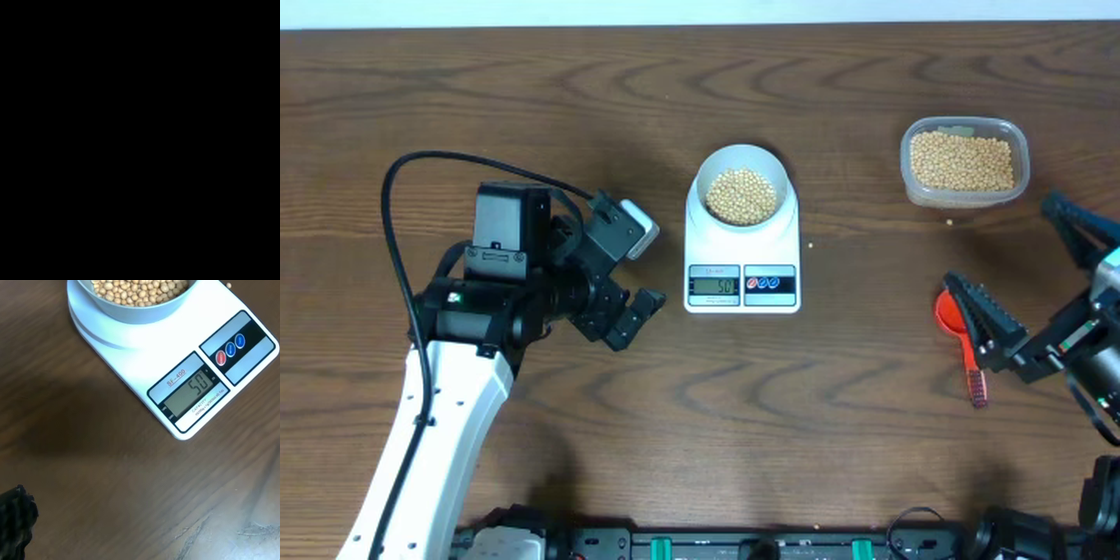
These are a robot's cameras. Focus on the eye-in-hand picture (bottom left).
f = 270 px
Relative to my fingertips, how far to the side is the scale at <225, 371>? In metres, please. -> right: 0.066 m
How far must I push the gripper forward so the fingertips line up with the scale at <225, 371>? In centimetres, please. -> 19.4 cm
